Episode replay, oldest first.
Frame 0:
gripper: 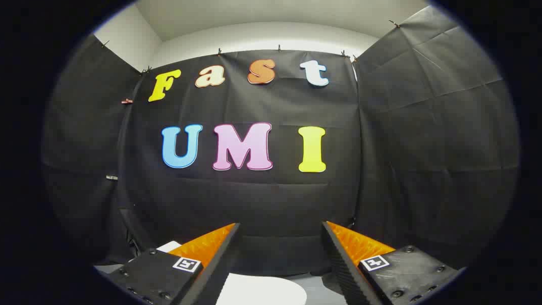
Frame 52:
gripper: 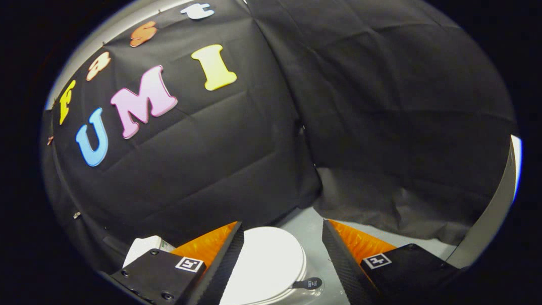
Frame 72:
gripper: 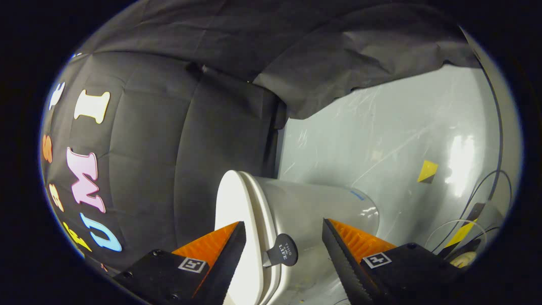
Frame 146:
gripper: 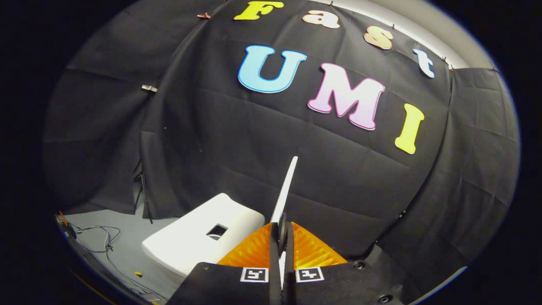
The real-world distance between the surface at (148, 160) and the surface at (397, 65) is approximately 1789 mm.
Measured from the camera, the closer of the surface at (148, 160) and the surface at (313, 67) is the surface at (313, 67).
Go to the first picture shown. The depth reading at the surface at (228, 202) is 924 mm.
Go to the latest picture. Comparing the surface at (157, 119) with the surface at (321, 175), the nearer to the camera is the surface at (321, 175).
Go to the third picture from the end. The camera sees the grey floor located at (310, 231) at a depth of 858 mm.
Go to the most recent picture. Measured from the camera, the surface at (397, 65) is 654 mm away.
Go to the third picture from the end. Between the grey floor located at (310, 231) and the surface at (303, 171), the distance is 426 mm.
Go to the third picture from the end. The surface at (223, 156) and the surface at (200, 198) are 279 mm apart.
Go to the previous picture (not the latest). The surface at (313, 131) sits 695 mm from the camera.
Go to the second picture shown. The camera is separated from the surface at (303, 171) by 1020 mm.
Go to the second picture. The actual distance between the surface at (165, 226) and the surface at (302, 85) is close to 1184 mm.
